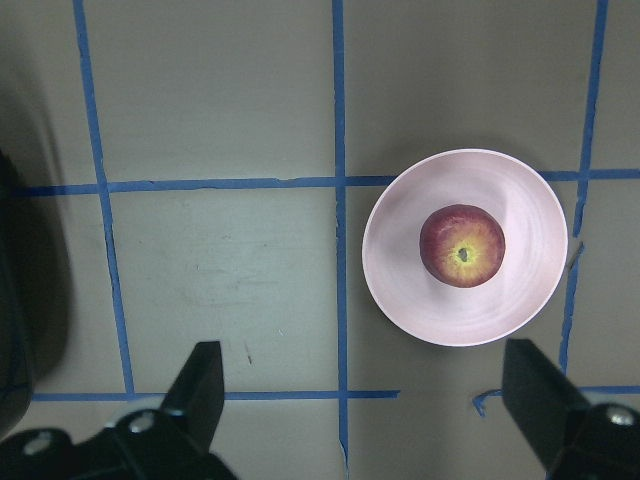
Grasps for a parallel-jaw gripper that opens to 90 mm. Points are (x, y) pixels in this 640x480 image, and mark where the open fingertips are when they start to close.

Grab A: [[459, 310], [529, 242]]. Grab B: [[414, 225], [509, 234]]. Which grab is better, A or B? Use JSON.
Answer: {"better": "B", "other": "slips"}

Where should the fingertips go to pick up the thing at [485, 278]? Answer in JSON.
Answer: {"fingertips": [[423, 277], [494, 208]]}

